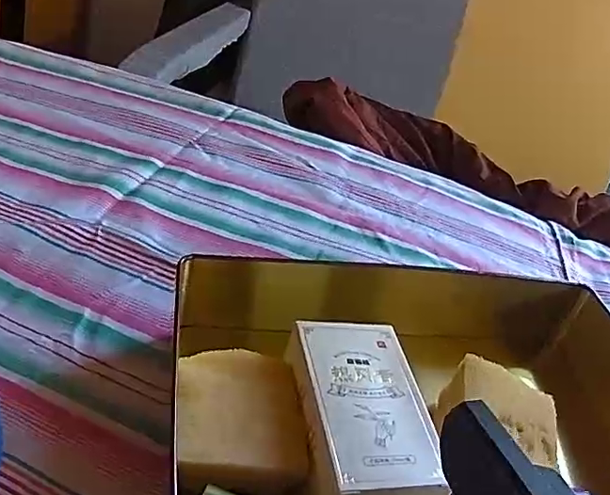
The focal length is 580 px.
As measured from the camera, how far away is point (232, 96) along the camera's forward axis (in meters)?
1.09

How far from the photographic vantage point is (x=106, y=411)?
0.26 meters

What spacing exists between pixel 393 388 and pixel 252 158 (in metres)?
0.30

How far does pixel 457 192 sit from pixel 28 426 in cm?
44.4

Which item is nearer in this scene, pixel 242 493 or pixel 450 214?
pixel 242 493

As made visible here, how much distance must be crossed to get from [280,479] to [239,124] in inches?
15.80

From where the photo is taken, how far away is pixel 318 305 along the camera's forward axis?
33.1 centimetres

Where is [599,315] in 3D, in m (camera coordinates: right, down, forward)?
(0.199, 0.045, 0.351)

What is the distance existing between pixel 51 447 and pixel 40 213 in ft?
0.63

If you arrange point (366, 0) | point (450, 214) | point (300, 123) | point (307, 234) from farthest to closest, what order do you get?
point (366, 0) → point (300, 123) → point (450, 214) → point (307, 234)

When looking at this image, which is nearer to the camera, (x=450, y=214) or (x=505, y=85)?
(x=450, y=214)

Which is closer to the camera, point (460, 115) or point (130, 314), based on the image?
point (130, 314)

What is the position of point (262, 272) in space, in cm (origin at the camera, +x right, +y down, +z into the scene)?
(-2.3, 1.3, 30.9)

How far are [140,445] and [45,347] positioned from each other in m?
0.08

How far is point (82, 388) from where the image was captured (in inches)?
10.61

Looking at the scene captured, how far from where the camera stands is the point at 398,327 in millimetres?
355

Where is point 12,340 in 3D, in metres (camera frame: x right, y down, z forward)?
(-0.155, 0.051, 0.280)

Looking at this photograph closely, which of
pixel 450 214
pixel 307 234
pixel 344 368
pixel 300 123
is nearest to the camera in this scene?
pixel 344 368

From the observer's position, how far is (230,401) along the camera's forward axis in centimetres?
24.3

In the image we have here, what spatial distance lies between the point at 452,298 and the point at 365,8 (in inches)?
31.13

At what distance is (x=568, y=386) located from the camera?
36.0 cm

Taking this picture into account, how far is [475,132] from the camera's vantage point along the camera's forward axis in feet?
3.38

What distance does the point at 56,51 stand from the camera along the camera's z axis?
1.21 meters
